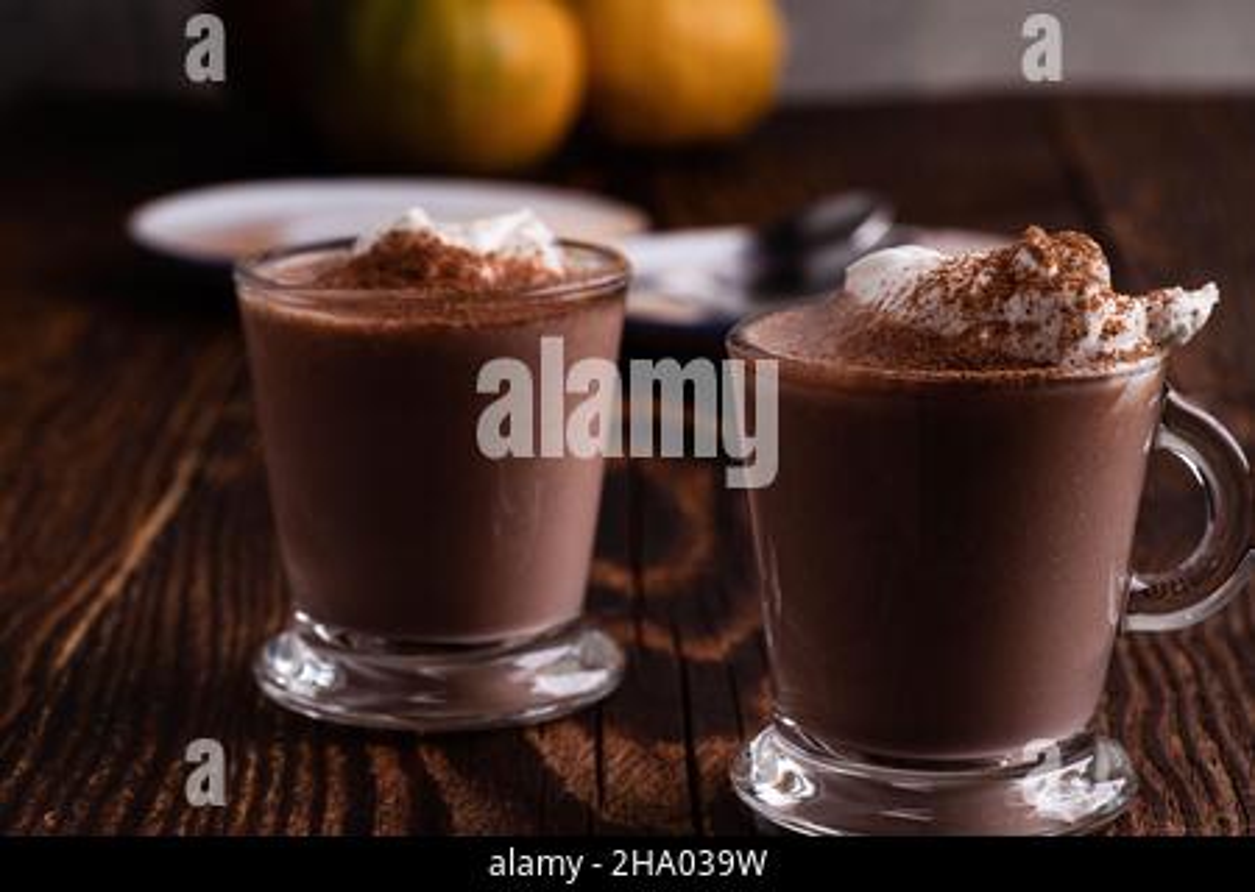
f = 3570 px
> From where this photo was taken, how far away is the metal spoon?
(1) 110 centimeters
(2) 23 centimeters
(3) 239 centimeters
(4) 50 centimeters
1
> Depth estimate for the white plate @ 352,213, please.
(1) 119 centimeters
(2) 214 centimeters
1
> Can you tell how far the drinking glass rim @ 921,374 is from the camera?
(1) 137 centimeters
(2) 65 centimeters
2
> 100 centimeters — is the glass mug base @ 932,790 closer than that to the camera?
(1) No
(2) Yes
2
